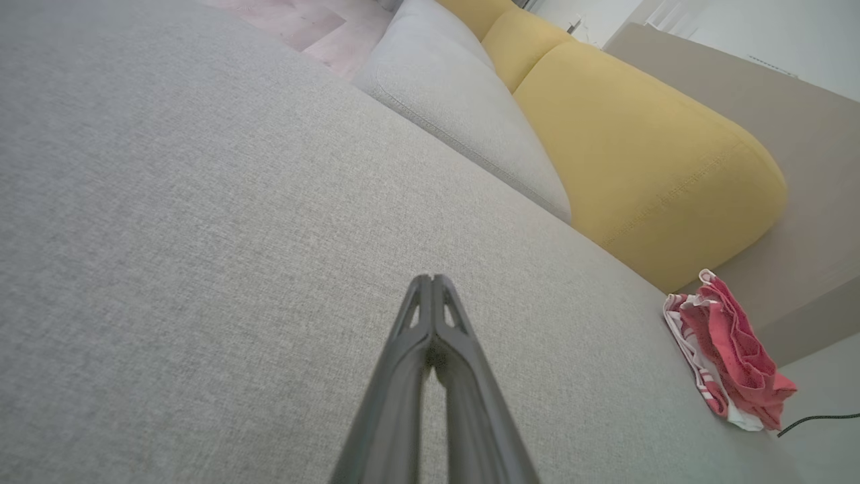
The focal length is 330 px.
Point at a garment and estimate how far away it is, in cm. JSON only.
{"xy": [728, 352], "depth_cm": 36.8}
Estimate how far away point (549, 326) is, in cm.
28.0
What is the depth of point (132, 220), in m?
0.149
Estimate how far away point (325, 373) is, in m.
0.159
